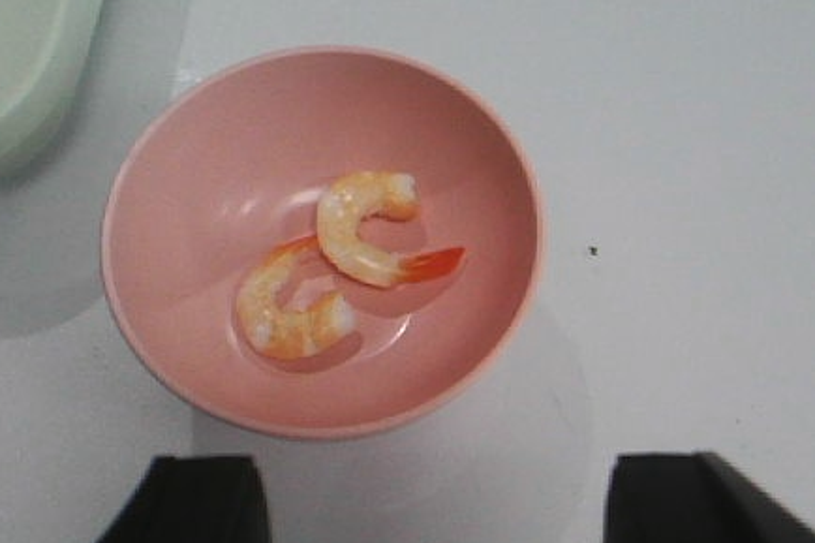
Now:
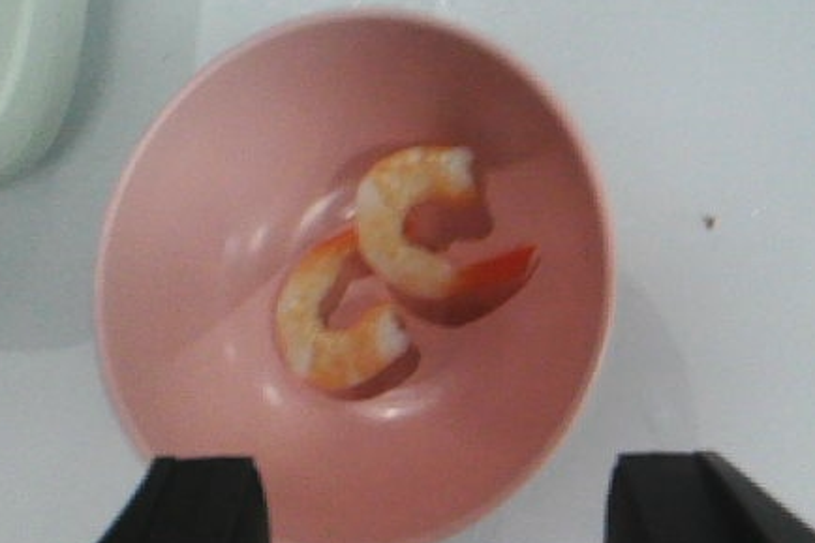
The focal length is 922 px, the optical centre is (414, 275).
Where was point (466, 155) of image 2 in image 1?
[411, 175]
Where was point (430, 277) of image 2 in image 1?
[379, 267]
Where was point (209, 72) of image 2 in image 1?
[220, 75]
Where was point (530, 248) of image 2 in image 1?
[462, 249]
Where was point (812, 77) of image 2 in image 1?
[660, 154]
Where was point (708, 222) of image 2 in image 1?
[592, 250]
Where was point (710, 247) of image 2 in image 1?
[593, 268]
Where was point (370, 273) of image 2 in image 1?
[325, 266]
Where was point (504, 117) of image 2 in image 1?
[448, 137]
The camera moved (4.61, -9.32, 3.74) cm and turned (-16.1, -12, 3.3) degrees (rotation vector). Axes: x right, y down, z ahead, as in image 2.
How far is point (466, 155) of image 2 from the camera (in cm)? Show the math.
Match in image 1: (411, 175)
Lens distortion: small
Corrected for the turn = (411, 175) rotated by (16.1, 12, -3.3) degrees = (601, -115)
Shift in y = -115 - 155 = -270 px
Pixels from centre = -115 - 275 = -390 px
Depth = (focal length * move down - pixels from centre * move ahead) / shift = (922 * (-9.32) - (-390) * 3.74) / (-270) = (-8593.04 - (-1458.6)) / (-270) = -7134.44 / (-270) = 26.4 cm
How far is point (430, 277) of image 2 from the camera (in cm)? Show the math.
Match in image 1: (379, 267)
Lens distortion: small
Corrected for the turn = (379, 267) rotated by (16.1, 12, -3.3) degrees = (569, -6)
Shift in y = -6 - 277 = -283 px
Pixels from centre = -6 - 275 = -281 px
Depth = (focal length * move down - pixels from centre * move ahead) / shift = (922 * (-9.32) - (-281) * 3.74) / (-283) = (-8593.04 - (-1050.94)) / (-283) = -7542.1 / (-283) = 26.7 cm
